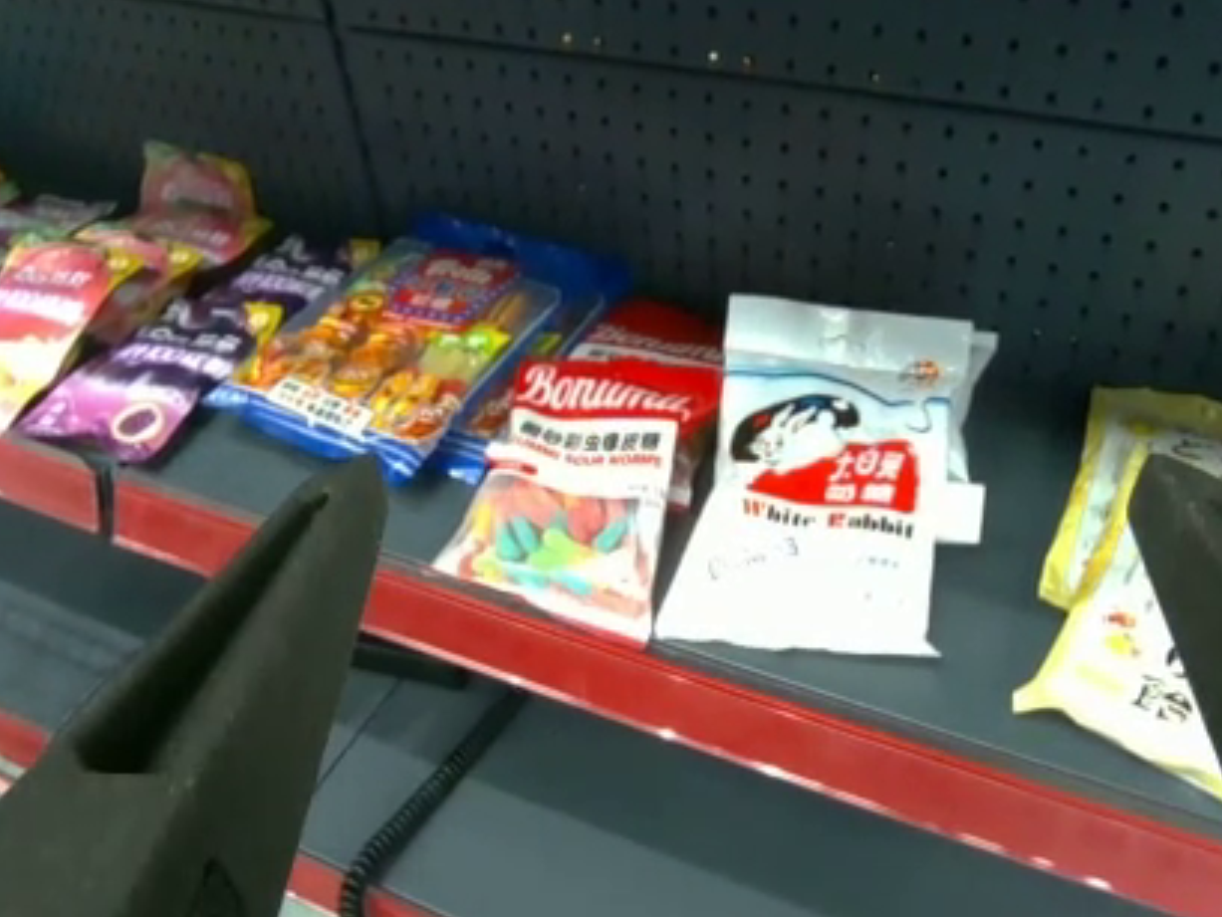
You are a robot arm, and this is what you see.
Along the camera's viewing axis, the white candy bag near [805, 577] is 49.6 cm out.
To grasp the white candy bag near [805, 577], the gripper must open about 11.6 cm.
